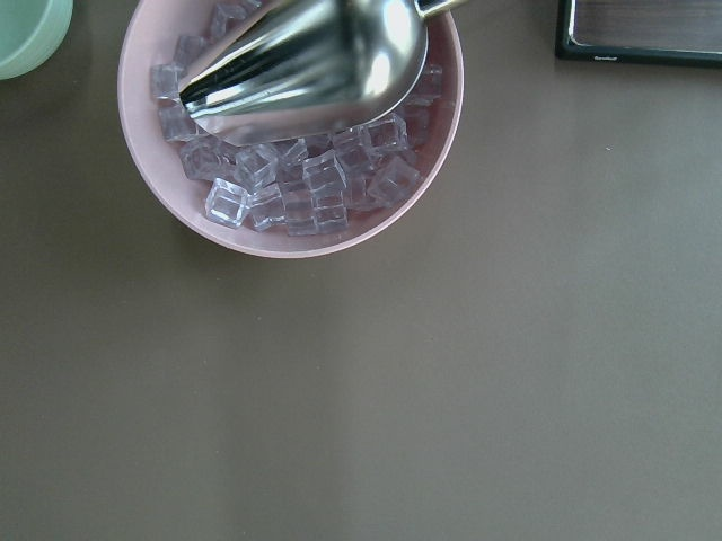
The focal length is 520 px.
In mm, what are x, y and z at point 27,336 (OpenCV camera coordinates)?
(-267, 54, 415)

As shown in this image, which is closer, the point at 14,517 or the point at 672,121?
the point at 672,121

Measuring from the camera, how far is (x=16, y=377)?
0.415 m

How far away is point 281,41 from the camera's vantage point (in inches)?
11.80

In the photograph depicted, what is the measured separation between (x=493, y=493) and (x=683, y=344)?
180mm

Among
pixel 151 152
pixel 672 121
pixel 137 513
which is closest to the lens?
pixel 151 152

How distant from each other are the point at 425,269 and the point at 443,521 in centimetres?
19.3

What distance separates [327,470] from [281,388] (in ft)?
0.239

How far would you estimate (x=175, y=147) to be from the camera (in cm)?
34.4

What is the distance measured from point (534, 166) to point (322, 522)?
317 mm

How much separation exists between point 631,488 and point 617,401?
6.6 centimetres

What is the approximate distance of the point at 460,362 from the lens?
0.396 metres

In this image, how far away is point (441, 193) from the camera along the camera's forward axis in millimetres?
397

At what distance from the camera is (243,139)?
0.333m

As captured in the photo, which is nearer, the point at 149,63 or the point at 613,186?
the point at 149,63

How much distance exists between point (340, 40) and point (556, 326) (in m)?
0.254

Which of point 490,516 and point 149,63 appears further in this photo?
point 490,516

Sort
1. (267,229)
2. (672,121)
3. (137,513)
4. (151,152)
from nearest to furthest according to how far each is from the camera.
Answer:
1. (151,152)
2. (267,229)
3. (672,121)
4. (137,513)

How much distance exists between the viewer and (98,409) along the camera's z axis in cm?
41.2

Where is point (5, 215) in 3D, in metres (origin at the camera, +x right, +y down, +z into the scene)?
(-0.285, -0.042, 0.415)

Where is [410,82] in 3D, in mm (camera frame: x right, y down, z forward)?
(28, -109, 304)

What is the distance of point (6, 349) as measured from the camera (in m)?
0.416

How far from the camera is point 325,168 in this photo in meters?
0.341
